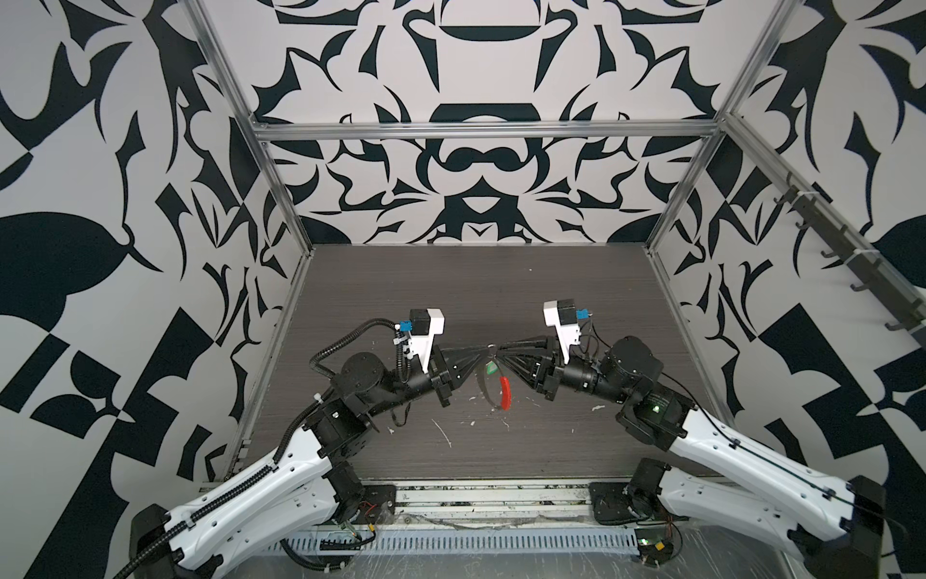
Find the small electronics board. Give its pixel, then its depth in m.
(647, 546), 0.720 m
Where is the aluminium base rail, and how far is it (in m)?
(414, 505), 0.761 m
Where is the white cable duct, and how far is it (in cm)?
(595, 539), 71.4 cm
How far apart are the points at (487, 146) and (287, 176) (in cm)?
58.7
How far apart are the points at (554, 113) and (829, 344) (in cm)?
75.5
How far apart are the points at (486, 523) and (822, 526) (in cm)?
52.3
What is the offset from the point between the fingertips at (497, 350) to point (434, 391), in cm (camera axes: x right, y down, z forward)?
-9.8, 4.8, -6.3
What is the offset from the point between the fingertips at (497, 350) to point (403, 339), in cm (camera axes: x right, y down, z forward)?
-14.3, -2.8, -7.0
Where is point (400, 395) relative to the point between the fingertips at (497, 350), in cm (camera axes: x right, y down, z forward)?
-15.0, 5.8, -5.2
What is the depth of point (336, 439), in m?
0.505
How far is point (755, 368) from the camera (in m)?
0.753
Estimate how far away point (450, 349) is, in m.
0.573
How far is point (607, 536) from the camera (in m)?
0.720
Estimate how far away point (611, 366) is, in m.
0.506
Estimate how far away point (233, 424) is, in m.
0.901
